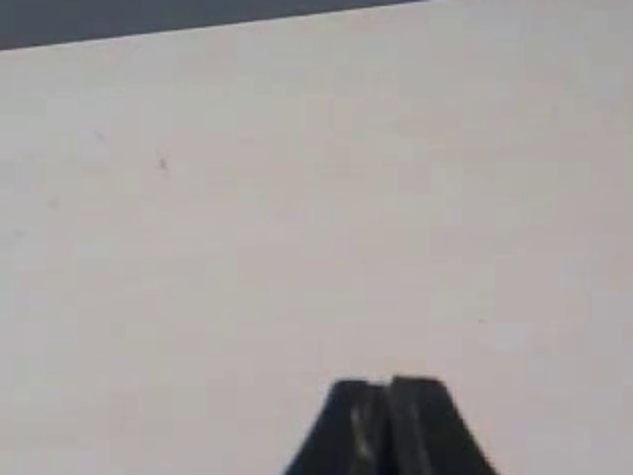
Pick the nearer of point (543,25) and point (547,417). point (547,417)
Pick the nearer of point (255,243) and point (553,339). point (553,339)
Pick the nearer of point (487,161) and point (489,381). point (489,381)
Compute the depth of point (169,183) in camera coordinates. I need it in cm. 51 cm
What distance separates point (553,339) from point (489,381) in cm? 3 cm
